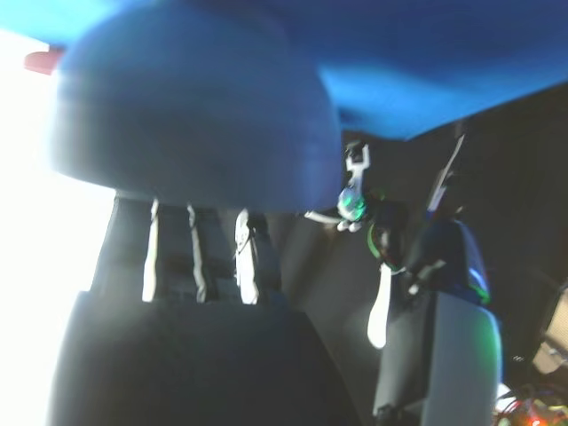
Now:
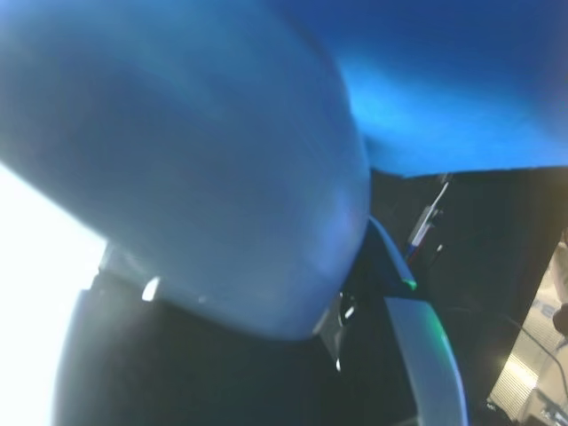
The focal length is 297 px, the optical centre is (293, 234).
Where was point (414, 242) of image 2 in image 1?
[431, 207]
